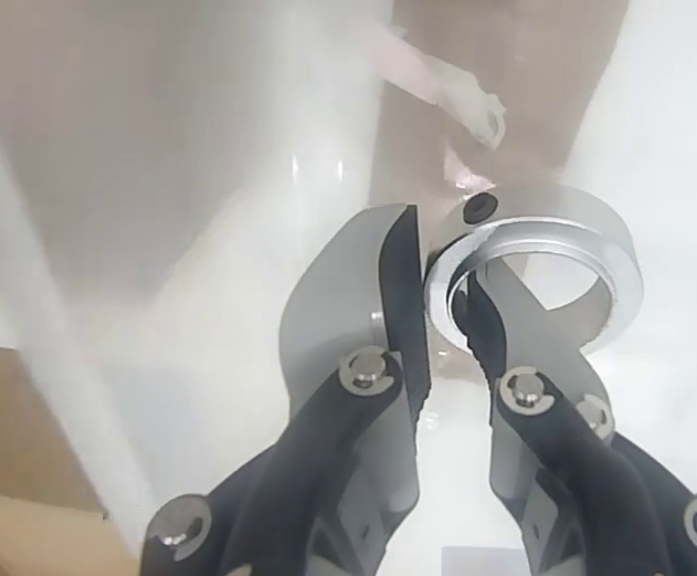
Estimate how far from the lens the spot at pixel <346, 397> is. 9.3 cm
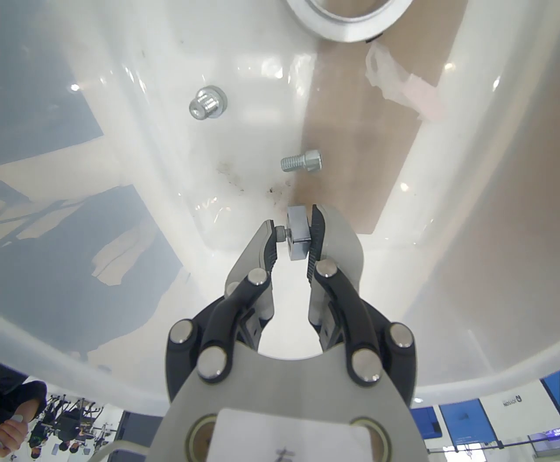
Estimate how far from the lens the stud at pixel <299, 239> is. 11.9 cm
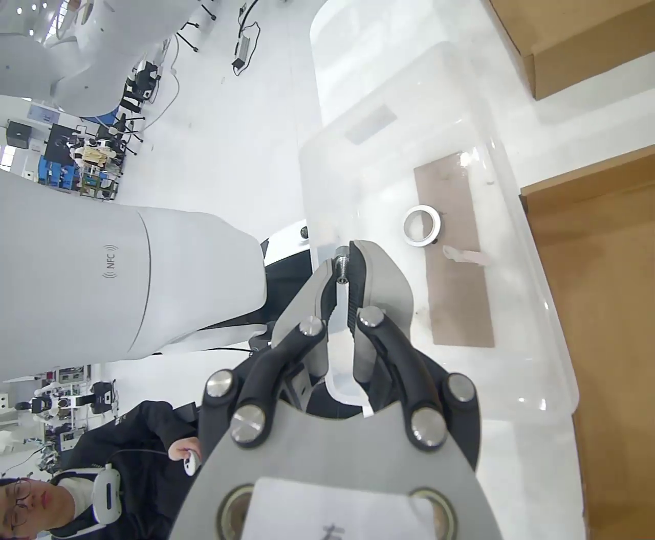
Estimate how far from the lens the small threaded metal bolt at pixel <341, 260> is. 12.6 cm
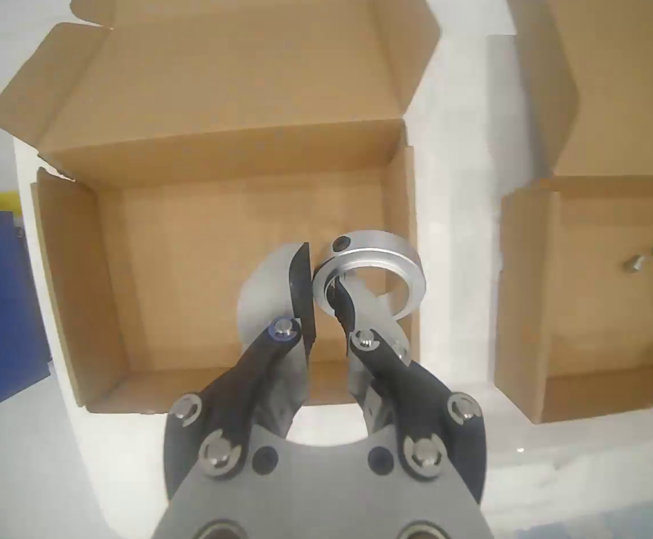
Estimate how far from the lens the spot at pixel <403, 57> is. 21.5 cm
